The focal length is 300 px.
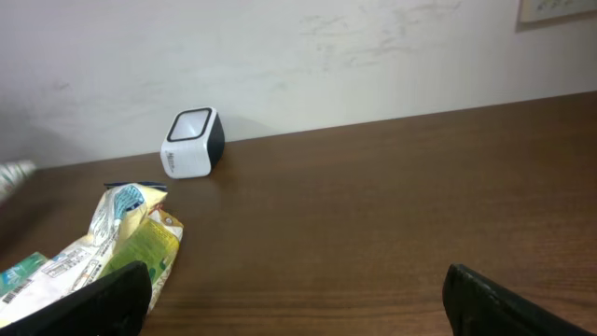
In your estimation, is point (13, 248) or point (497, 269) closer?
point (497, 269)

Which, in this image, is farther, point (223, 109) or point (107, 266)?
point (223, 109)

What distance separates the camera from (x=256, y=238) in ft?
1.220

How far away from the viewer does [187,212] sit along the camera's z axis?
448 millimetres

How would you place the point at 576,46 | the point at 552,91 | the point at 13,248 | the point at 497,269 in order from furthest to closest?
the point at 552,91 > the point at 576,46 > the point at 13,248 > the point at 497,269

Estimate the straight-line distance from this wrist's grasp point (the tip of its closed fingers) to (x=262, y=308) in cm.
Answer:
21.6

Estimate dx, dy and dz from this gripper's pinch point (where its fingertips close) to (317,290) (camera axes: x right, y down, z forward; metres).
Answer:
(0.021, 0.085, 0.197)

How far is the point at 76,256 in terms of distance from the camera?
1.110 feet

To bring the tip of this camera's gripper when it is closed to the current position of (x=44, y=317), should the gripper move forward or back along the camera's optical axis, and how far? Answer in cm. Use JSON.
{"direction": "back", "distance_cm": 3.5}

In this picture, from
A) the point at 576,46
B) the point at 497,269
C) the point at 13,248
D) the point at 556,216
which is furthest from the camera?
the point at 576,46

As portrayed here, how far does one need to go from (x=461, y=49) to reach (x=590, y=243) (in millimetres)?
380

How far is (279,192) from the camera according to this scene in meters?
0.452

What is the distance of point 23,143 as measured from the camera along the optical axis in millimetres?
700

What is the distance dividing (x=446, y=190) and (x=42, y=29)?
75.6cm

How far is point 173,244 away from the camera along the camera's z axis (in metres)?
0.343

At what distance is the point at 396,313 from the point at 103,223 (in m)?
0.345

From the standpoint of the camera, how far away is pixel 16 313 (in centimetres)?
28.1

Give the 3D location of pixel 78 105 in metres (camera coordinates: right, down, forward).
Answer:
(-0.466, -0.131, 0.643)

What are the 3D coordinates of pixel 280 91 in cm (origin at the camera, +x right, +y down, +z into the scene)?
(-3.1, -15.0, 60.0)

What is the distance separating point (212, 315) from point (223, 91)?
439 mm

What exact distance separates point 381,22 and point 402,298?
452 millimetres

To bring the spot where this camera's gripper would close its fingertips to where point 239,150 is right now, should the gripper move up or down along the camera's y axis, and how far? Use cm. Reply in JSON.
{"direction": "up", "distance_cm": 6.7}

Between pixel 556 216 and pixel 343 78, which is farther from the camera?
pixel 343 78

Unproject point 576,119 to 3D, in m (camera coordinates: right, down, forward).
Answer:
(0.453, -0.076, 0.483)

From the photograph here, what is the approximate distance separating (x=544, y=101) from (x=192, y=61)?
2.201 ft

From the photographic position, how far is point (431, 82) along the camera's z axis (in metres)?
0.571

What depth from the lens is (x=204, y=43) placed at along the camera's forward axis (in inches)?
22.16
